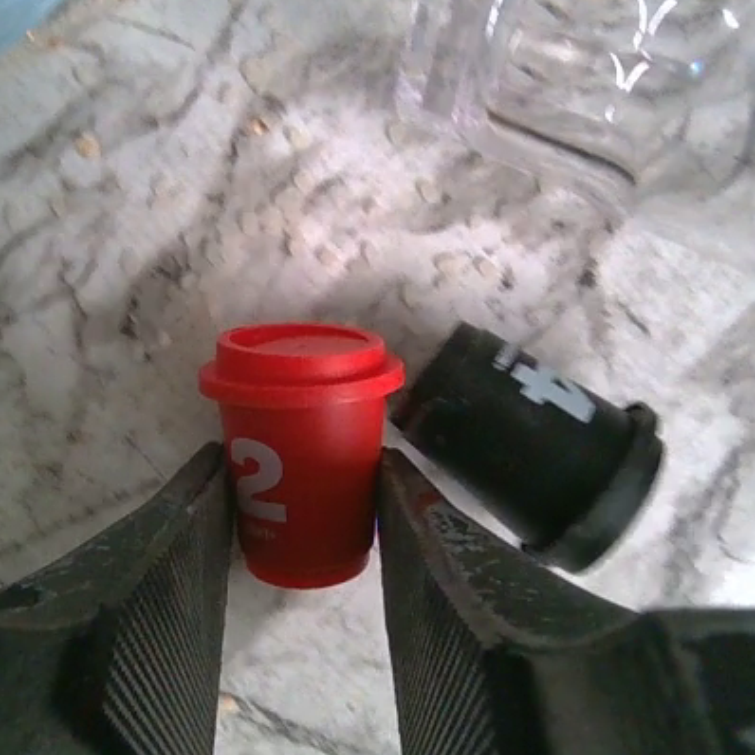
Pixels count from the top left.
(1) Sanity check: how long is the black capsule near (534, 446) really?
Solution: about 4.2 centimeters
(2) the black capsule near (534, 446) how wide
Solution: about 2.7 centimeters
(3) Not the pixel distance, the real one: how far is the upright red capsule near (300, 370) from the black capsule near (534, 446)?
Solution: about 4.2 centimeters
